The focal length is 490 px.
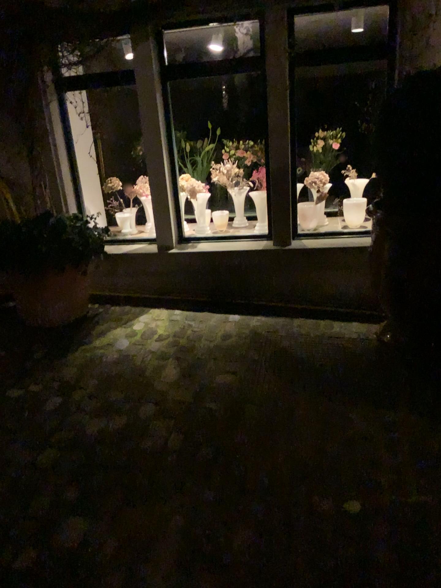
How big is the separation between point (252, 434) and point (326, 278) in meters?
1.47

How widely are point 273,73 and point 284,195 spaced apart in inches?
29.8

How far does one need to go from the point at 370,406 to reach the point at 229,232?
65.9 inches

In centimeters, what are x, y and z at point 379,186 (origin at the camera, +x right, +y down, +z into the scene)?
(83, -53, 253)

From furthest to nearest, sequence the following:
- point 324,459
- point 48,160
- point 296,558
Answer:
point 48,160 > point 324,459 > point 296,558

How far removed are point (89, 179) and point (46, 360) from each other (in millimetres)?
1738

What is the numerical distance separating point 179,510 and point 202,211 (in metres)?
2.32

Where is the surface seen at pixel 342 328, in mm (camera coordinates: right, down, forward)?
(765, 255, 3041)

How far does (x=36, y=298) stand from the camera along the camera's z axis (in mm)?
2961

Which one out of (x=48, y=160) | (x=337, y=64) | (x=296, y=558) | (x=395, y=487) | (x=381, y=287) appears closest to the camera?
(x=296, y=558)

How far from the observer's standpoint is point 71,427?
2143 millimetres

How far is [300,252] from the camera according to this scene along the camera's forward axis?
3.23 metres

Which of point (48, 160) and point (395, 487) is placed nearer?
point (395, 487)

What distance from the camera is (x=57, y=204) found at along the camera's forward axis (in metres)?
3.40

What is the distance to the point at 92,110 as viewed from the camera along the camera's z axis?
9.92 ft

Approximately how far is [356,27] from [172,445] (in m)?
2.61

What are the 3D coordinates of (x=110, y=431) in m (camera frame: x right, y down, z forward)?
(-0.47, 0.62, 2.11)

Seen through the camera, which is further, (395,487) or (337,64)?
(337,64)

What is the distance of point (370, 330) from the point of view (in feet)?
9.85

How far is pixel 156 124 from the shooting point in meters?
3.16

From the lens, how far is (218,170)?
153 inches

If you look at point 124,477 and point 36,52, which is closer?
point 124,477

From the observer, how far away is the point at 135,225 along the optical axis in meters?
3.85
